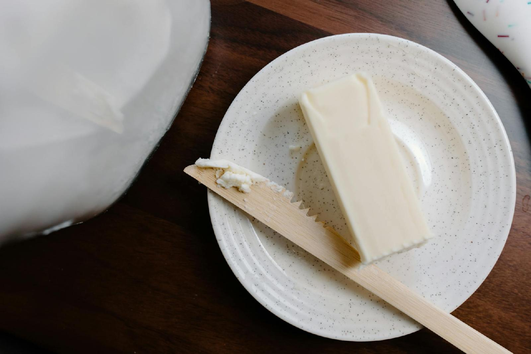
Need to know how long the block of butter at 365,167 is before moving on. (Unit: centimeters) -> 8.7 cm.
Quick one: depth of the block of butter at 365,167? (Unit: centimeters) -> 21.2 cm.
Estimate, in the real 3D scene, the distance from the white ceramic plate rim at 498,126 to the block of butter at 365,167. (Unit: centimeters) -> 7.2 cm.
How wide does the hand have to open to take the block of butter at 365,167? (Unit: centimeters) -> 3.6 cm.
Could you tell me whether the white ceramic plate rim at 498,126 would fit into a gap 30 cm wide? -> Yep.
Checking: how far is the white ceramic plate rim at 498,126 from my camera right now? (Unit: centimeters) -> 22.0 cm.
